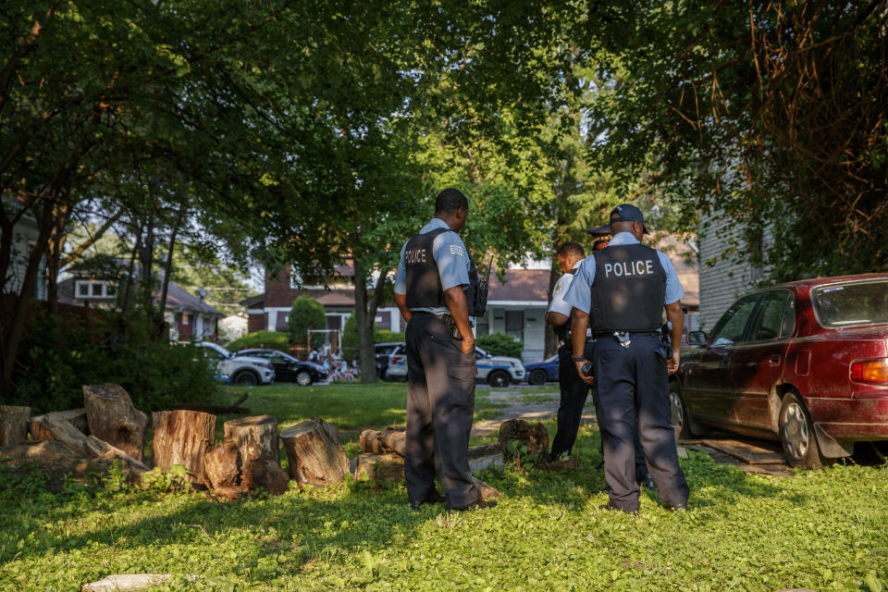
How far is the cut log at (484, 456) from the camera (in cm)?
642.6
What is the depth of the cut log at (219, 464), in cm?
591.4
